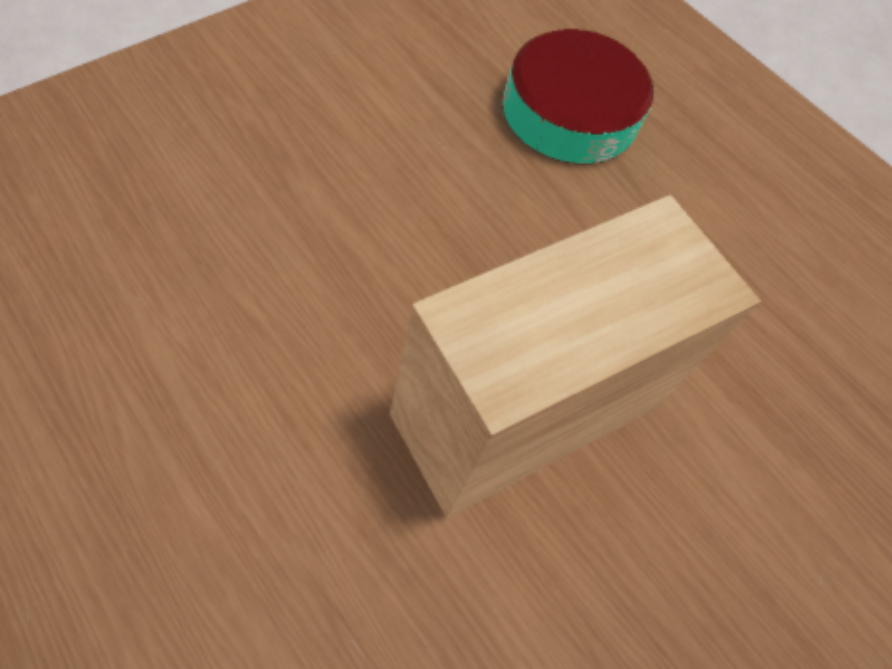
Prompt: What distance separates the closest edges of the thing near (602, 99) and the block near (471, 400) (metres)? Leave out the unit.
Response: 0.103

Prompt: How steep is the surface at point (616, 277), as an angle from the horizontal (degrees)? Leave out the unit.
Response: 0

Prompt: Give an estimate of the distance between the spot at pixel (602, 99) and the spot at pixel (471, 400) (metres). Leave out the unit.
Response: 0.252

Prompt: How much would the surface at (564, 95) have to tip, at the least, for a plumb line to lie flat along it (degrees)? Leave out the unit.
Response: 90

